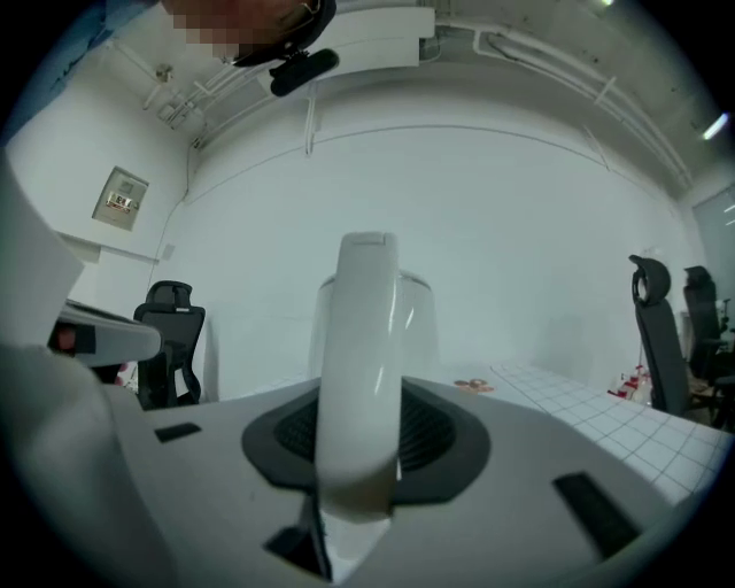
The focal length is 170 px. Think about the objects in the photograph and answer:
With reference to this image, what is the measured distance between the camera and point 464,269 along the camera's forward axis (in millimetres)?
685

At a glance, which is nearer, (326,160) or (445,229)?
(445,229)

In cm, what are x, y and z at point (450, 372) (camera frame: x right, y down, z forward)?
(31.3, 31.0, 59.0)

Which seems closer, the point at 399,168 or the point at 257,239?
the point at 399,168

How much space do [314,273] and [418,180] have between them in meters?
0.694

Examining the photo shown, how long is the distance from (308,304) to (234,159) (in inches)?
62.10

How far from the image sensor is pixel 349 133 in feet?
2.892

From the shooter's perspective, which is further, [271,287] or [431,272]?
[271,287]

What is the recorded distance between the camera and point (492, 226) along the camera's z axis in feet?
2.226

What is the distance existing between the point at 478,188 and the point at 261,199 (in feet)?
4.145

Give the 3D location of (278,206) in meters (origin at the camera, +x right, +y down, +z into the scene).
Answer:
(-0.532, -0.506, 0.901)

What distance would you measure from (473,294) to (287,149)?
1.468 meters

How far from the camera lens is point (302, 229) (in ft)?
2.779

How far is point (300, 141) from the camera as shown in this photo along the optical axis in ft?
3.122

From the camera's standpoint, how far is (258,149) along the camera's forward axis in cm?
103.6

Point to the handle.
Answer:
(362, 368)

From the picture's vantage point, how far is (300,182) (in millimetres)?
895

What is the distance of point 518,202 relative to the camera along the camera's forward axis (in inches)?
26.05
